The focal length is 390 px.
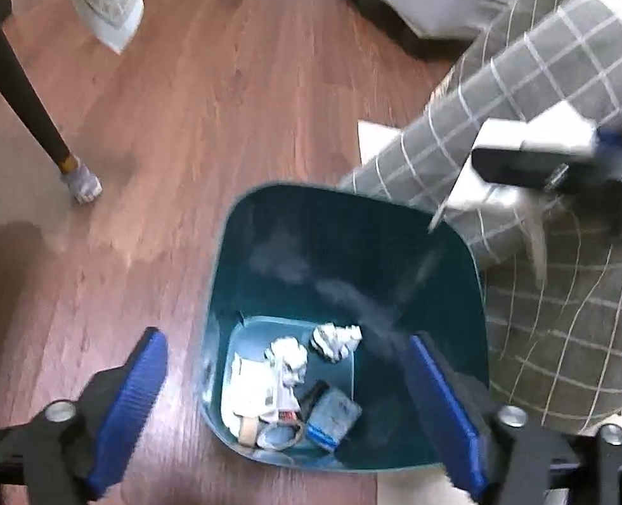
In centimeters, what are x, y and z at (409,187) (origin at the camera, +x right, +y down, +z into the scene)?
(9.8, -6.4, 37.5)

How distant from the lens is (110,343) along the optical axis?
1.585 ft

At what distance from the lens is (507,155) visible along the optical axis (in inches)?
4.82

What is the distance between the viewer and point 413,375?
0.357 ft

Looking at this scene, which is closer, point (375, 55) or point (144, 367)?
point (144, 367)

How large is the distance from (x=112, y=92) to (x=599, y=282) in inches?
34.78

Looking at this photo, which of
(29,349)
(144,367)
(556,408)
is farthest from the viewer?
(29,349)

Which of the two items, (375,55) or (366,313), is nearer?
(366,313)

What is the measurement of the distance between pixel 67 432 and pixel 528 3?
19.17 inches

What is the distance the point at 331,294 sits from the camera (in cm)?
49.8

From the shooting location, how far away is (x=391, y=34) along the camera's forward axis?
1.075 metres

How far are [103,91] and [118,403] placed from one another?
33.02 inches

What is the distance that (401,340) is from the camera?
1.477 ft

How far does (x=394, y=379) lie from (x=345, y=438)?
0.109 meters

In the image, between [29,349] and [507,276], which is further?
[29,349]

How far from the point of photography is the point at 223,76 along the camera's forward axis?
803 mm

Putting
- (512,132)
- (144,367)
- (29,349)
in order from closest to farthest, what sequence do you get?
1. (144,367)
2. (512,132)
3. (29,349)

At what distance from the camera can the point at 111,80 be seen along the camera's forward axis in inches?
28.68

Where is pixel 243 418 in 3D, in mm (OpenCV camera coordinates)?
(-82, 209, 453)

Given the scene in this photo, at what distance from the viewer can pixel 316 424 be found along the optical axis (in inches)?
18.13

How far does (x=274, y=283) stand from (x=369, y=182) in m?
0.167

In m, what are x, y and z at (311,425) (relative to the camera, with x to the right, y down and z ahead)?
(0.003, 0.219, 0.459)

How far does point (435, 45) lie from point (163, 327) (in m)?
1.149
